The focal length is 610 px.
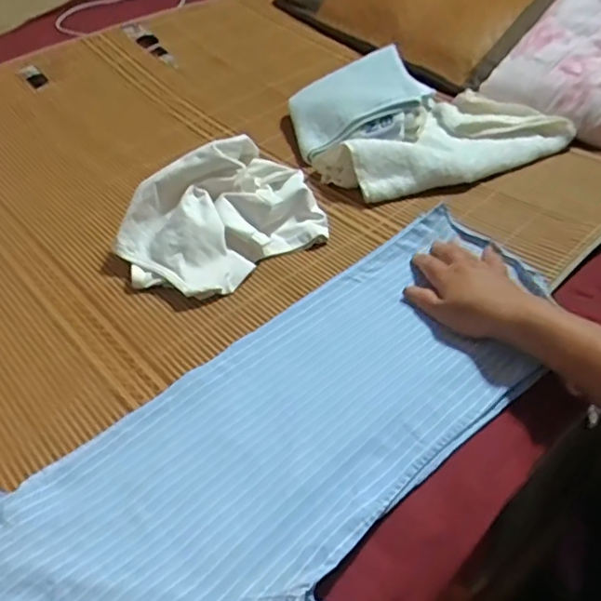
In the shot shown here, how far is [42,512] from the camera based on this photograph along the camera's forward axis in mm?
490

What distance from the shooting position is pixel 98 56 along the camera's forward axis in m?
1.151

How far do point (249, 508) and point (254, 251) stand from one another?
323mm

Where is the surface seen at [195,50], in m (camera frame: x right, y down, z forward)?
(-0.198, -0.473, 1.161)

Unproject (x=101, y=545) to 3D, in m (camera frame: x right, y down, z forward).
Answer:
(-0.153, 0.189, 0.472)

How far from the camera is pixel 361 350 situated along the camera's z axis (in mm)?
621

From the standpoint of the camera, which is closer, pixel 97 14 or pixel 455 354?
pixel 455 354

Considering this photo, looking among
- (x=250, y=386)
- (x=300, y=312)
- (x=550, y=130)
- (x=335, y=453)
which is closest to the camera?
(x=335, y=453)

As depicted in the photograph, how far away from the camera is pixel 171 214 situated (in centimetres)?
72.2

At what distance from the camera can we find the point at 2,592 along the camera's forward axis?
0.444 m

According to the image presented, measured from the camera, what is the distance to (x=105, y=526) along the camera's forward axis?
1.589ft

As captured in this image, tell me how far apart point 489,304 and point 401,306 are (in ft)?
0.338

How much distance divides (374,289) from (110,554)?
1.234 ft

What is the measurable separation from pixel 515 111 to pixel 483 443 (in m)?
0.557

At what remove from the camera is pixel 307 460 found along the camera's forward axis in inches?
20.46

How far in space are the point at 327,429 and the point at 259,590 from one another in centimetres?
14.9

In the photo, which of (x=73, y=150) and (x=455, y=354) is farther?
(x=73, y=150)

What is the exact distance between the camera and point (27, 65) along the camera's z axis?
1108 millimetres

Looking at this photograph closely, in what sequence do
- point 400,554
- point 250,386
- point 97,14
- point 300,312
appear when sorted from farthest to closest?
point 97,14 → point 300,312 → point 250,386 → point 400,554

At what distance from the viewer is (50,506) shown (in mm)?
495

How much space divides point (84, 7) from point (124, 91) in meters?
0.469

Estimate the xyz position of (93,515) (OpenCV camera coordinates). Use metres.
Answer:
(-0.166, 0.172, 0.490)

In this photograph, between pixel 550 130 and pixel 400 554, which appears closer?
pixel 400 554
